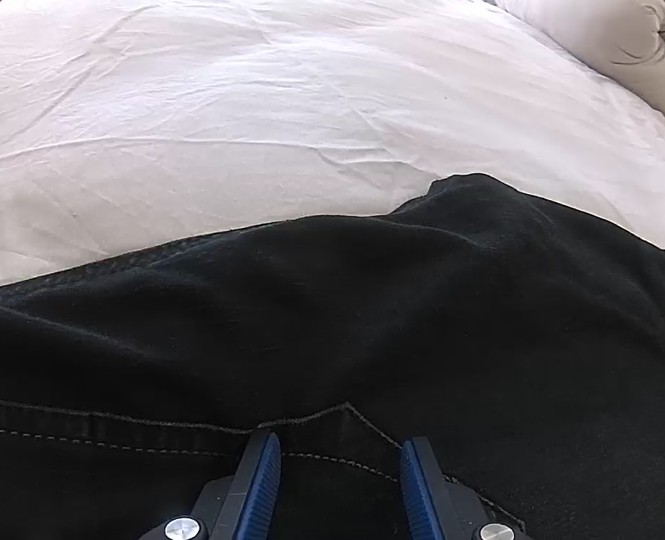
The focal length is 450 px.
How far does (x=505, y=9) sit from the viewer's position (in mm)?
1205

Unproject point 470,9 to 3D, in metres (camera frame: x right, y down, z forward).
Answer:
(0.336, -0.683, 0.969)

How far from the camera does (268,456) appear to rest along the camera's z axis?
0.102 m

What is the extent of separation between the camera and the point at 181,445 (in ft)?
0.383

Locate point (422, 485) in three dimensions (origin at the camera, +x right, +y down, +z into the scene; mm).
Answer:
(20, 48, 91)

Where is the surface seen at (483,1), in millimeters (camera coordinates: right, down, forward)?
(481, -927, 1244)

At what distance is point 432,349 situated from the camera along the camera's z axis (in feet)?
0.514

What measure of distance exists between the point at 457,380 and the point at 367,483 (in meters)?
0.053

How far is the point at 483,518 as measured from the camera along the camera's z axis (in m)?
0.077

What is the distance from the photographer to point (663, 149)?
0.712 m

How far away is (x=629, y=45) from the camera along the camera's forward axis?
2.893ft

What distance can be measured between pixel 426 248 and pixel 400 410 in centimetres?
6.8

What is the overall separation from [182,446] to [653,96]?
1408mm

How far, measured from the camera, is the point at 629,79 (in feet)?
3.130

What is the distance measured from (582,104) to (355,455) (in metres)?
0.732

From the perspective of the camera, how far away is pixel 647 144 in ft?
2.211

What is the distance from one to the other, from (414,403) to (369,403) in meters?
0.017
